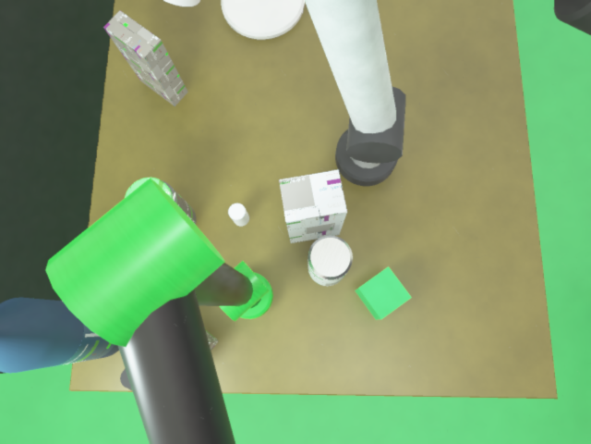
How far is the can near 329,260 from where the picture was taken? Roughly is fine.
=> 654 millimeters
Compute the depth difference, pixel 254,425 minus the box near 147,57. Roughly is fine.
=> 701 millimeters
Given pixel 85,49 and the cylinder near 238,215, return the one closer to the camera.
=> the cylinder near 238,215
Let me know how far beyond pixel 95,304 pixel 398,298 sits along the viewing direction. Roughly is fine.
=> 501 millimeters
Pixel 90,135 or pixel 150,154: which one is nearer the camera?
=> pixel 150,154
